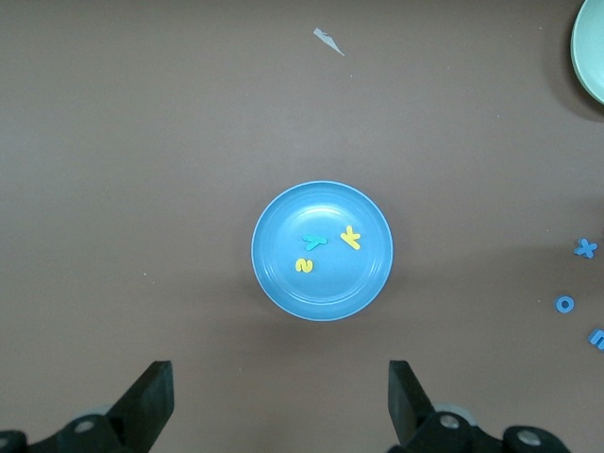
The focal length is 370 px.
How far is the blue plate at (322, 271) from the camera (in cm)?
51.7
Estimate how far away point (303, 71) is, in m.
0.52
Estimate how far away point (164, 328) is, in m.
0.55
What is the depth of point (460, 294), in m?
0.54
